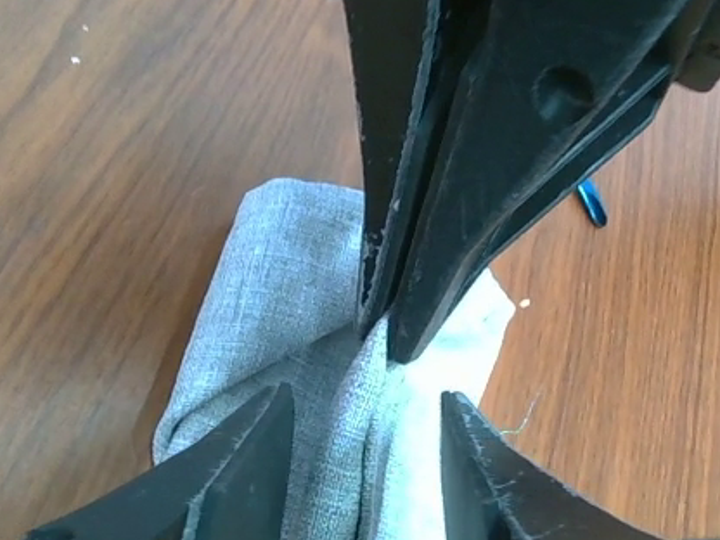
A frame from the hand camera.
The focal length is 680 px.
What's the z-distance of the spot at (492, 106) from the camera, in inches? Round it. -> Maybe 4 inches.
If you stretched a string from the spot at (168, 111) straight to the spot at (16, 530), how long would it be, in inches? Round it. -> It's about 5 inches.
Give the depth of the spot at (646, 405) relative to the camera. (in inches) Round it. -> 11 inches, roughly.
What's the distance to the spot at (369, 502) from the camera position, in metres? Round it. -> About 0.14 metres from the camera.
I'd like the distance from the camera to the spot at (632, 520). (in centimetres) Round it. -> It's 26 centimetres away.
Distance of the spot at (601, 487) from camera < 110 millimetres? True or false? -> false
